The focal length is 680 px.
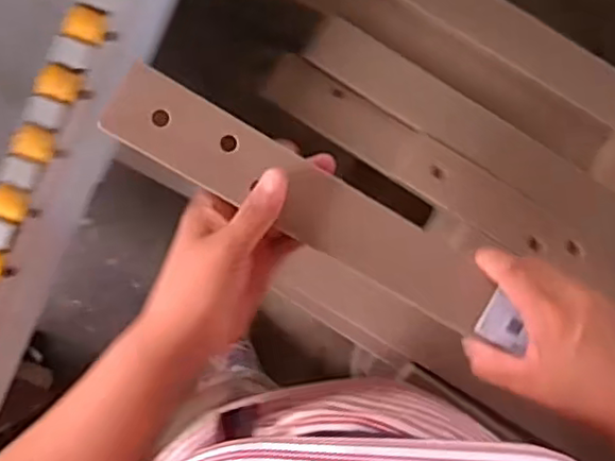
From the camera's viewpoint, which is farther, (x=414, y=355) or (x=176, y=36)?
(x=176, y=36)

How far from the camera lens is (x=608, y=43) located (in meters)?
1.77

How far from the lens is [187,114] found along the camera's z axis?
438 millimetres

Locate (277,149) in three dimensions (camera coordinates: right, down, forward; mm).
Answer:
(-20, -54, 450)

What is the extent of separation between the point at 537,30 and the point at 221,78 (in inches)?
32.93

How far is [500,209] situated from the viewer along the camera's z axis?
65.5cm

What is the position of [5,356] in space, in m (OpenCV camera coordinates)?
(-0.257, 0.107, 0.570)

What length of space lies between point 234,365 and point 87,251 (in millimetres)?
446

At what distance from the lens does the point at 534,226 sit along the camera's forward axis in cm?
65.2

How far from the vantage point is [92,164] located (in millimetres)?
602

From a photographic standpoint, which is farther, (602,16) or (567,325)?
(602,16)

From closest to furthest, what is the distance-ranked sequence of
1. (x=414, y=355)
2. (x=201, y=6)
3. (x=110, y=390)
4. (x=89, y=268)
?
(x=110, y=390)
(x=414, y=355)
(x=201, y=6)
(x=89, y=268)

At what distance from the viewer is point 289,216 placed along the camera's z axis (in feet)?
1.50

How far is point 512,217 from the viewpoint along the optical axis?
25.77 inches

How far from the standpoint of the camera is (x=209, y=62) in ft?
4.53

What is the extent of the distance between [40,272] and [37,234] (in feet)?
0.13

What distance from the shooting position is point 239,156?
0.45 m

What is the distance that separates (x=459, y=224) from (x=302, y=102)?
195mm

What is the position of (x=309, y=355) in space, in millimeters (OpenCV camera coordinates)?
(4, 266, 1443)

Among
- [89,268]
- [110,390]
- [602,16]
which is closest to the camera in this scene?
[110,390]

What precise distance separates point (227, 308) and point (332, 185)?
10.7cm

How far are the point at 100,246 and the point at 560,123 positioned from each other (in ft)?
3.62

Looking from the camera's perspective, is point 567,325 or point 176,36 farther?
point 176,36
